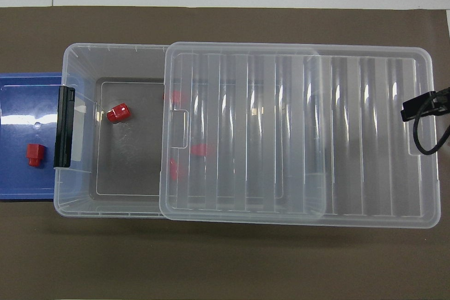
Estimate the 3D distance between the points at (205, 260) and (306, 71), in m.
0.524
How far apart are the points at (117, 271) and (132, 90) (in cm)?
48.1
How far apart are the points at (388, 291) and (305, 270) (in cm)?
22.0
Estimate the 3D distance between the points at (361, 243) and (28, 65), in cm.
101.5
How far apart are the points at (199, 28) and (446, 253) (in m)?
0.881
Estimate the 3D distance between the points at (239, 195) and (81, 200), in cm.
41.8
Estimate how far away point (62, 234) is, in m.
0.825
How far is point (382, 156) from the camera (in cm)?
67.1
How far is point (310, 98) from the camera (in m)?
0.697
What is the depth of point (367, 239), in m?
0.823
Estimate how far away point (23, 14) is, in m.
0.896
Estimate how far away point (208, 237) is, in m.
0.833
